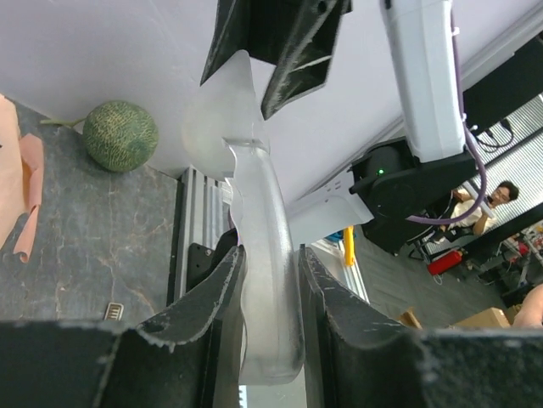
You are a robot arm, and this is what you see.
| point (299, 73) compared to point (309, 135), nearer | point (299, 73) |
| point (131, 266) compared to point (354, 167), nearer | point (354, 167) |
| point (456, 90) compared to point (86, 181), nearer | point (456, 90) |
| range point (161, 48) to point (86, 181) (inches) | 10.2 |
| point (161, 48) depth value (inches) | 24.8 |
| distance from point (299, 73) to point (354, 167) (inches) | 9.0 |
